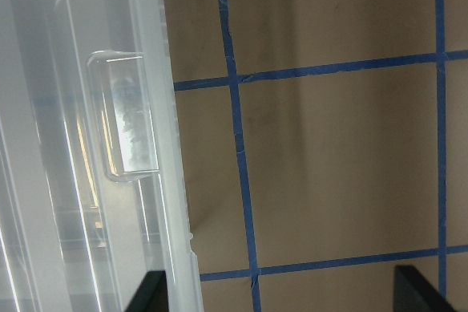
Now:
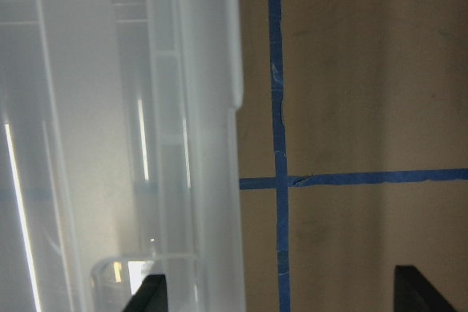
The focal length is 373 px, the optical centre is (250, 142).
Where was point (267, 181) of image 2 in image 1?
[222, 80]
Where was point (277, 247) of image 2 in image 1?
[234, 131]
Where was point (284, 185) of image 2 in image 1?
[235, 82]
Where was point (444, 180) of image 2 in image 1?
[352, 70]
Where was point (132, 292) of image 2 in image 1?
[127, 172]
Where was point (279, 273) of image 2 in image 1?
[237, 152]
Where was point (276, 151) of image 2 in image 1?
[227, 56]
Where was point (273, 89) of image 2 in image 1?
[220, 9]
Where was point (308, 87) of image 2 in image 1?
[245, 5]
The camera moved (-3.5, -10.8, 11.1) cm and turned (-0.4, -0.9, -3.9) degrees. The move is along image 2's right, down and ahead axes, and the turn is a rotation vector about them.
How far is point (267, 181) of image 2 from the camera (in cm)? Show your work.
Same point in image 1: (222, 80)
Lens distortion: small
Corrected for the turn = (222, 80) rotated by (0.4, 0.9, 3.9) degrees = (232, 76)
Disparity in y = 76 - 181 = -105 px
Pixels from centre = 76 - 142 = -66 px
Depth = (focal length * move down - pixels from centre * move ahead) / disparity = (373 * (-10.8) - (-66) * 11.1) / (-105) = (-4028.4 - (-732.6)) / (-105) = -3295.8 / (-105) = 31.4 cm
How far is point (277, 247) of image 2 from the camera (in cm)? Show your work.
Same point in image 1: (234, 131)
Lens distortion: small
Corrected for the turn = (234, 131) rotated by (0.4, 0.9, 3.9) degrees = (241, 128)
Disparity in y = 128 - 247 = -119 px
Pixels from centre = 128 - 142 = -14 px
Depth = (focal length * move down - pixels from centre * move ahead) / disparity = (373 * (-10.8) - (-14) * 11.1) / (-119) = (-4028.4 - (-155.4)) / (-119) = -3873 / (-119) = 32.5 cm
